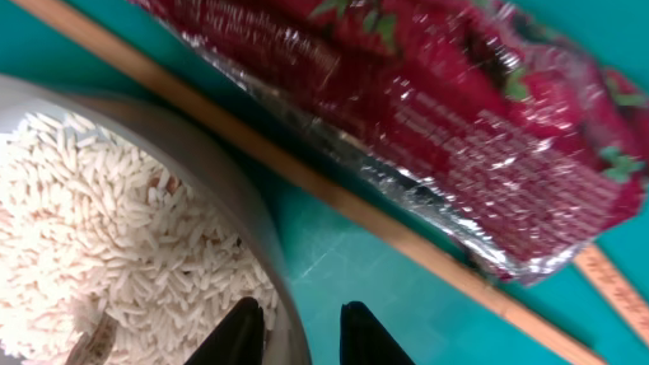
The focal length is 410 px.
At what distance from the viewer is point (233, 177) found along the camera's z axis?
105mm

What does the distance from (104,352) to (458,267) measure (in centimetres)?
9.6

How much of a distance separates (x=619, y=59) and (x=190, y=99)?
0.10m

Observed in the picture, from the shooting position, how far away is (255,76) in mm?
83

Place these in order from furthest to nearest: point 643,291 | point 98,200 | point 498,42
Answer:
1. point 643,291
2. point 98,200
3. point 498,42

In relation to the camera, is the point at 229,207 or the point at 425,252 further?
the point at 425,252

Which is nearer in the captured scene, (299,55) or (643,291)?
(299,55)

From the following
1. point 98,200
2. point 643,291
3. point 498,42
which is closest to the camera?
point 498,42

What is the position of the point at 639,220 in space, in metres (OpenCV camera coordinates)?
(0.084, 0.010, 0.114)

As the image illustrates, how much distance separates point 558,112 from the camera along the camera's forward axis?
0.08 meters

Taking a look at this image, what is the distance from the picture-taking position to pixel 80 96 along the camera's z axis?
3.83 inches

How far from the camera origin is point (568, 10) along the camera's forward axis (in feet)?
0.32

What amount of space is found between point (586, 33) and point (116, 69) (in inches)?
4.48

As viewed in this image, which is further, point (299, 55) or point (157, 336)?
point (157, 336)

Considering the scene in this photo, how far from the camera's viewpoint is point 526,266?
3.71 inches

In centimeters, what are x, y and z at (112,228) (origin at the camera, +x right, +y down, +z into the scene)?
(-5.4, 1.2, 10.2)

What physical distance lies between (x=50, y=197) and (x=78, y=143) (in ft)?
0.05

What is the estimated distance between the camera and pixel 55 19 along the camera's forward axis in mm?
94

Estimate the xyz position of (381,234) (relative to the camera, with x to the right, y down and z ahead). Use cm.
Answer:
(1.5, 1.4, 11.3)

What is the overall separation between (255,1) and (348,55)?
1.9 cm

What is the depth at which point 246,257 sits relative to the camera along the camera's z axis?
106mm

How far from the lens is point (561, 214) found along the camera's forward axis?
0.09 metres

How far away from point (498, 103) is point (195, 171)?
0.06 metres
